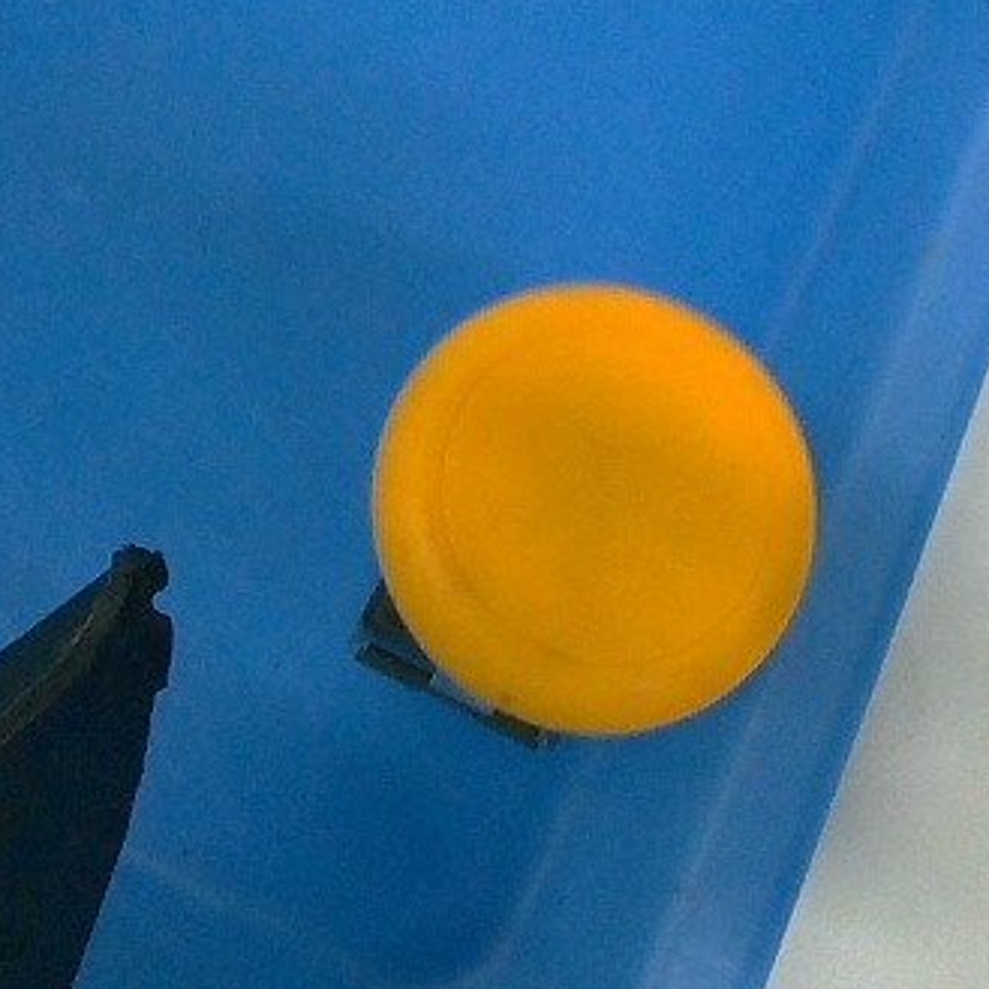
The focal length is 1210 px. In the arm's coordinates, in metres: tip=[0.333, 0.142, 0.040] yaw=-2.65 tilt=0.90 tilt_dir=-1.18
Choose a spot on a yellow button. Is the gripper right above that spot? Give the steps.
Yellow button: pixel (593, 506)
Spot straight below the gripper: (656, 610)
Error right in the picture: about -0.005 m
Error up in the picture: about 0.008 m
Picture right, in the arm's axes = (cos(yaw), sin(yaw)) = (cos(-2.65), sin(-2.65)) = (-0.882, -0.472)
Picture up, in the arm's axes = (-sin(yaw), cos(yaw)) = (0.472, -0.882)
Move = error right * picture right + error up * picture up = -0.005 * (-0.882, -0.472) + 0.008 * (0.472, -0.882) = (0.008, -0.005) m
New position = tip + move = (0.333, 0.142) + (0.008, -0.005) = (0.341, 0.137) m
Distance to move = sqrt(0.008^2 + (-0.005)^2) = 0.009 m
Lined up (within 0.02 m)? 0.009 < 0.02, so yes
